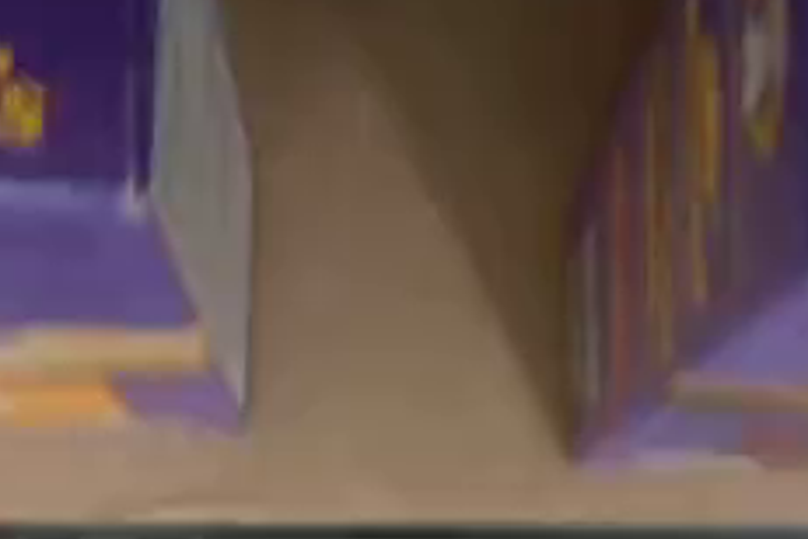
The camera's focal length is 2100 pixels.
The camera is thirty-eight centimetres above the shelf.
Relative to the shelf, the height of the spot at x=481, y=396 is zero centimetres.
